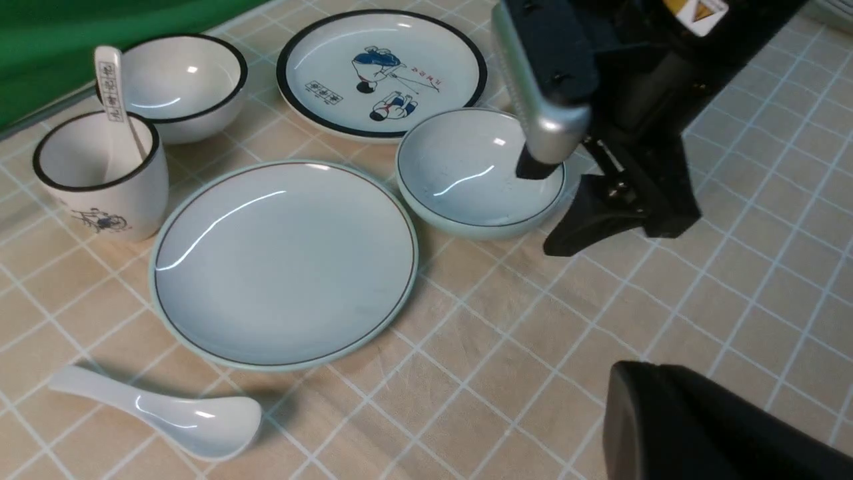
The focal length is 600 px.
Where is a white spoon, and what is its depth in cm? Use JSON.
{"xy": [167, 417], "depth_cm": 35.9}
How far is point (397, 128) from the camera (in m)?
0.527
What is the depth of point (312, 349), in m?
0.381
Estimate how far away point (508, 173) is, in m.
0.494
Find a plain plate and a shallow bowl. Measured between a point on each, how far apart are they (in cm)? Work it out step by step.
Plain plate: pixel (282, 263), depth ≈ 42.9 cm
Shallow bowl: pixel (466, 173), depth ≈ 49.4 cm
Offset across the image ≈ 15.3 cm
Depth offset = 49.4 - 42.9 = 6.5 cm
Total distance = sqrt(offset across the image^2 + depth offset^2) = sqrt(15.3^2 + 6.5^2) = 16.6 cm
